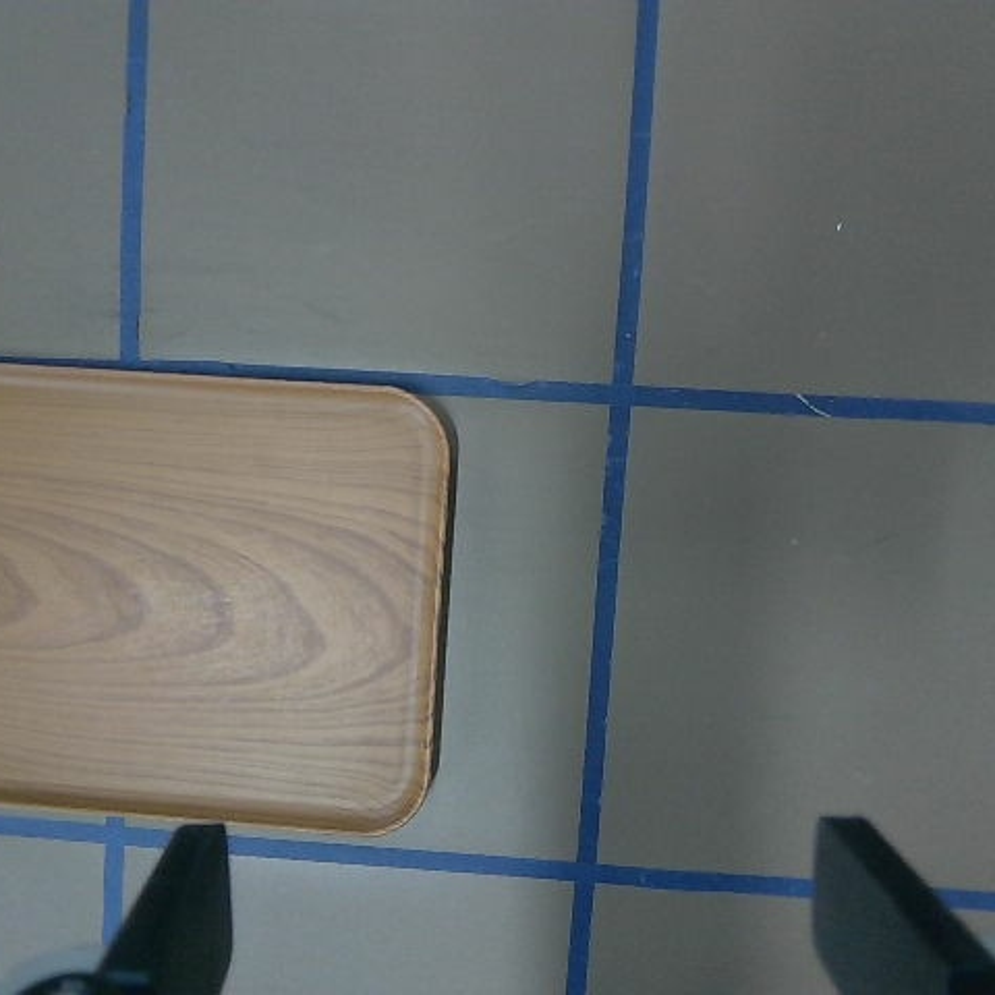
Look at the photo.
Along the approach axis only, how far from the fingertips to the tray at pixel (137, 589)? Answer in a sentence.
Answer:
For the fingertips to be even with the tray at pixel (137, 589), the arm must advance 32.6 cm.
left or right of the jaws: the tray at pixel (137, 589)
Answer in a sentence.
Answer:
The side of the gripper that the tray at pixel (137, 589) is on is the left.
